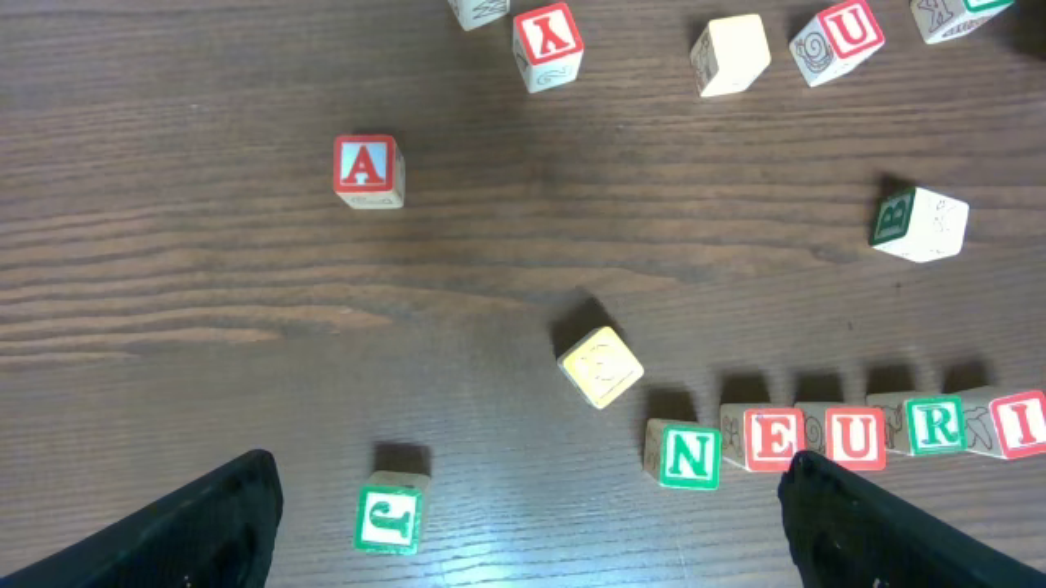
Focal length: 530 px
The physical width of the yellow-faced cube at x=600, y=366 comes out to 3.2 centimeters.
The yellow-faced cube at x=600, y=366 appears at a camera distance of 26.0 centimeters.
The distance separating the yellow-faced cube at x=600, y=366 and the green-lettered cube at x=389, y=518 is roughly 12.3 centimeters.
